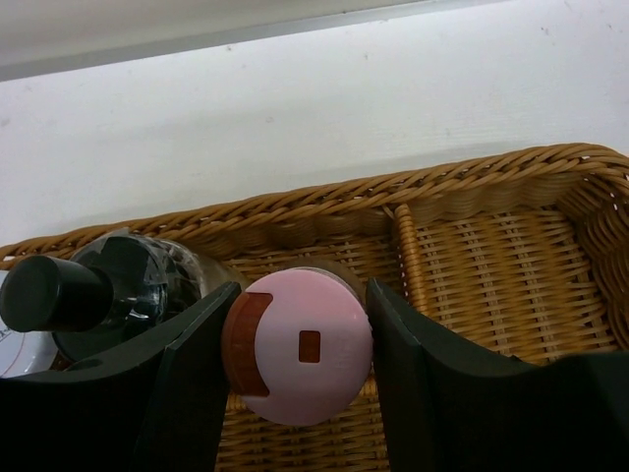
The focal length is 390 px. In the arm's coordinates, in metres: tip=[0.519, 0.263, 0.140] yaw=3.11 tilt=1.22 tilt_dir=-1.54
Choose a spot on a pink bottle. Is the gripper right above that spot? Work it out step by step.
Pink bottle: at (300, 349)
Going straight down, the gripper lands at: (303, 289)
Offset right in the picture ≈ 0.006 m
Offset up in the picture ≈ -0.024 m
Picture right, in the arm's axes = (cos(yaw), sin(yaw)) = (cos(3.11), sin(3.11)) = (-1.000, 0.032)
Picture up, in the arm's axes = (-sin(yaw), cos(yaw)) = (-0.032, -1.000)
Move = offset right × picture right + offset up × picture up = 0.006 × (-1.000, 0.032) + (-0.024) × (-0.032, -1.000) = (-0.005, 0.024) m
Target = tip + move = (0.519, 0.263) + (-0.005, 0.024) = (0.514, 0.287) m
Length of the move = √((-0.005)² + 0.024²) = 0.025 m
Lined up (within 0.02 m)? 0.025 ≥ 0.02, so no
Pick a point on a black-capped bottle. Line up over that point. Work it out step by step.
Black-capped bottle: at (59, 290)
Going straight down, the gripper lands at: (303, 289)
Offset right in the picture ≈ -0.069 m
Offset up in the picture ≈ -0.006 m
Picture right, in the arm's axes = (cos(yaw), sin(yaw)) = (cos(3.11), sin(3.11)) = (-1.000, 0.032)
Picture up, in the arm's axes = (-sin(yaw), cos(yaw)) = (-0.032, -1.000)
Move = offset right × picture right + offset up × picture up = -0.069 × (-1.000, 0.032) + (-0.006) × (-0.032, -1.000) = (0.069, 0.004) m
Target = tip + move = (0.519, 0.263) + (0.069, 0.004) = (0.588, 0.267) m
Length of the move = √(0.069² + 0.004²) = 0.069 m
Lined up already (within 0.02 m)? 0.069 ≥ 0.02, so no
